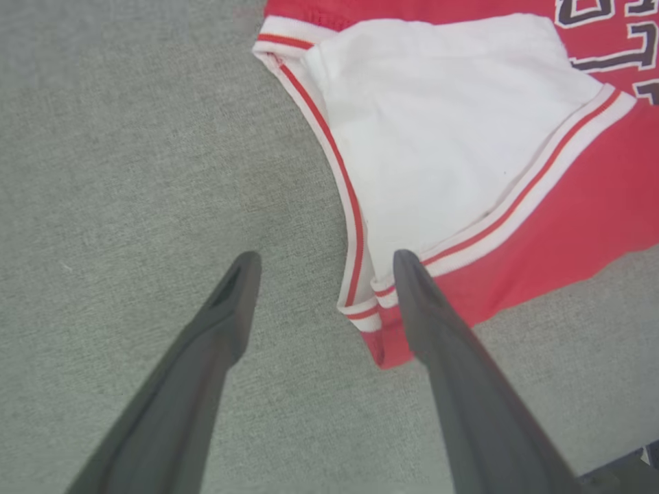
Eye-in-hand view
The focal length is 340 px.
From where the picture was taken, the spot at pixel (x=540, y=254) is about 16.8 cm away.
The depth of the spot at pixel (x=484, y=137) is 16.9 cm.
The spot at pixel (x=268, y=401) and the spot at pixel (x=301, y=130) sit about 14.5 cm from each other.
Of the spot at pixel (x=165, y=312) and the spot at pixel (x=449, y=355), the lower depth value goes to the spot at pixel (x=449, y=355).
